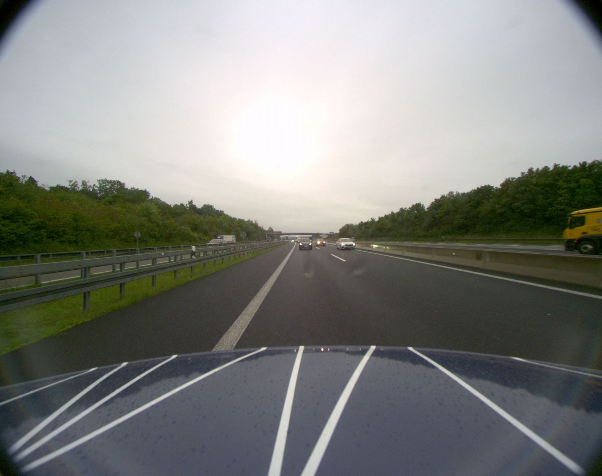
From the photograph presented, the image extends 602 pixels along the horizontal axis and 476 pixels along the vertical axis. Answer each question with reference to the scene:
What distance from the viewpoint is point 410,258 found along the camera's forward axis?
48.3 ft

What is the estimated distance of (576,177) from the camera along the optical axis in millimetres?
31900

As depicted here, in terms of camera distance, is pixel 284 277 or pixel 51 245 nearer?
pixel 284 277

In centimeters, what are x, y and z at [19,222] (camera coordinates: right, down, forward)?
(-2270, -143, 1699)

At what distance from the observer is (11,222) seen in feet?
51.5

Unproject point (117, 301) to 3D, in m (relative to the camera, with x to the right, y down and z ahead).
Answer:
(-5.24, 1.72, 6.00)

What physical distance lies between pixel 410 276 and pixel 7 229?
26.7 m

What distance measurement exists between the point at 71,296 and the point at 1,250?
20.5 meters

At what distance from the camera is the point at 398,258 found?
1557cm

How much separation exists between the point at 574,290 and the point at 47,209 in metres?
34.1

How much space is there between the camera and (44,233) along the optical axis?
17.8 meters

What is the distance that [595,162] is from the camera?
1264 inches

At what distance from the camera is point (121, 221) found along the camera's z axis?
88.6 feet

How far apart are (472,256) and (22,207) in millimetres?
30964

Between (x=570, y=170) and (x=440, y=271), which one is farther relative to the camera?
(x=570, y=170)

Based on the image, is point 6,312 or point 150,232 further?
point 150,232

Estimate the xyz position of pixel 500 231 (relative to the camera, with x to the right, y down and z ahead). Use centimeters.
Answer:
(3841, -164, 4093)

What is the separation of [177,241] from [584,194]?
63.0 metres

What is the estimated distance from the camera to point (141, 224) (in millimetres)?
30008

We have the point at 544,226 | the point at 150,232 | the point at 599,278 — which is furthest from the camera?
the point at 544,226

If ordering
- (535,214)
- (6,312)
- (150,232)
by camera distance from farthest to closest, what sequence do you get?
(535,214) → (150,232) → (6,312)

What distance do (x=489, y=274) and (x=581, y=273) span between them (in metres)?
2.64

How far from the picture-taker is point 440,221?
2337 inches
